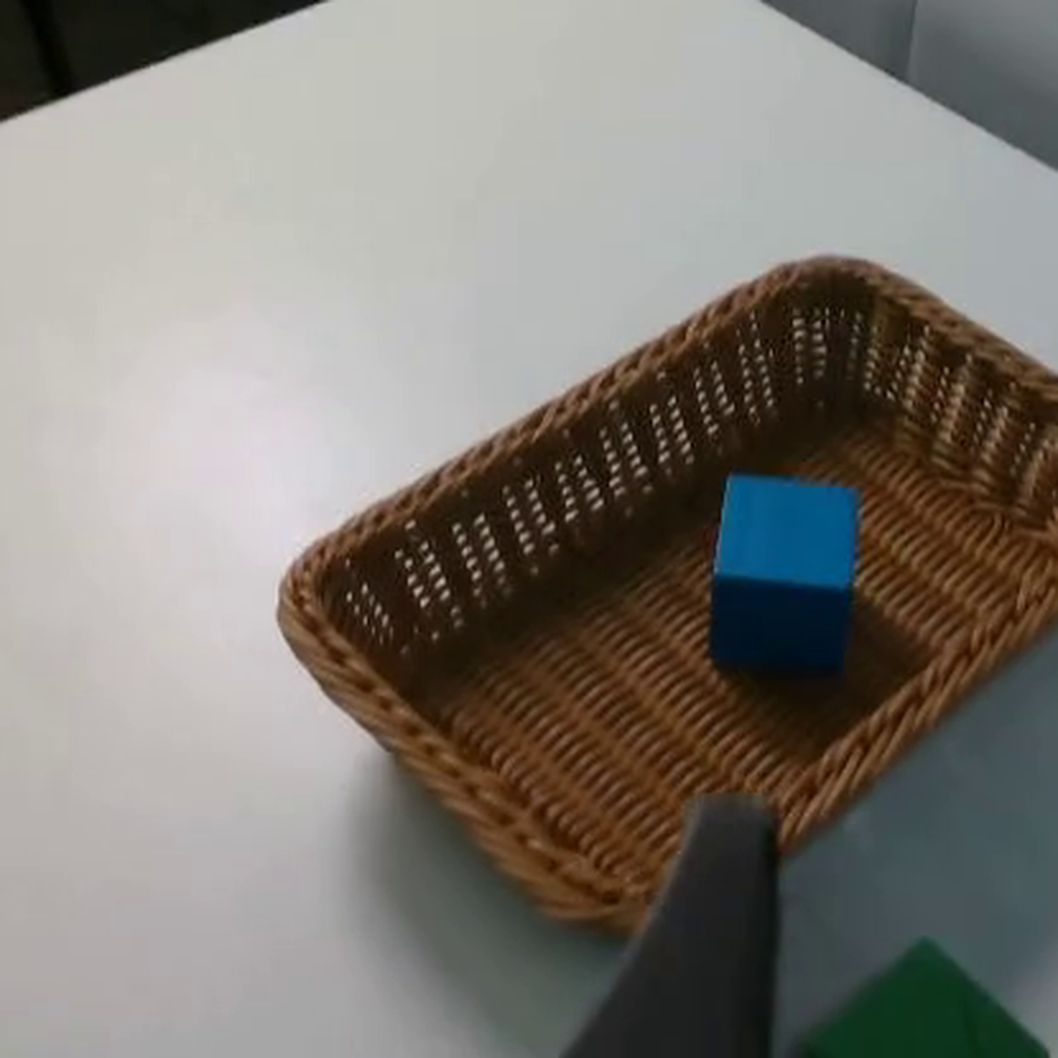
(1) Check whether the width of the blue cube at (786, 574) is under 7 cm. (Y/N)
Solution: Y.
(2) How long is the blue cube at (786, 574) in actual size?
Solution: About 7.2 cm.
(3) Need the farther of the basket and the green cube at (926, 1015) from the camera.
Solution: The basket.
